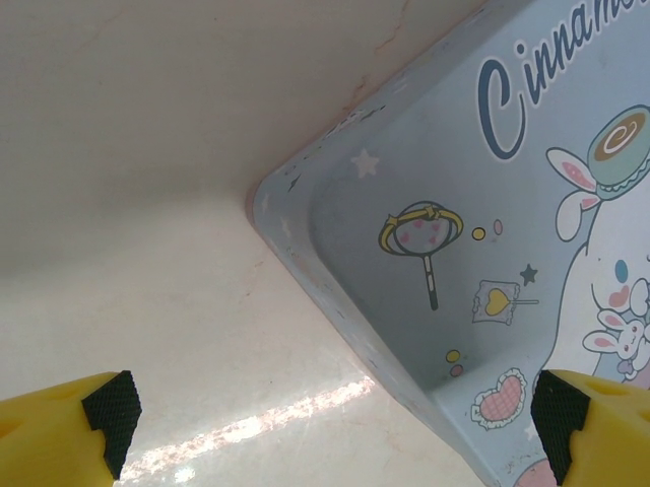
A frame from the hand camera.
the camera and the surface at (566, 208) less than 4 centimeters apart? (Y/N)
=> N
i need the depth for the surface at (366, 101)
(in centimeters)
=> 16.2 centimeters
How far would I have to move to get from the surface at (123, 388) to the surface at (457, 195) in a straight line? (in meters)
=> 0.088 meters
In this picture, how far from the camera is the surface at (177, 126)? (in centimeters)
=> 13.8 centimeters
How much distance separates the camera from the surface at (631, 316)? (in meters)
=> 0.126 meters
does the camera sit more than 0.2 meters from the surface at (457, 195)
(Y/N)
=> N
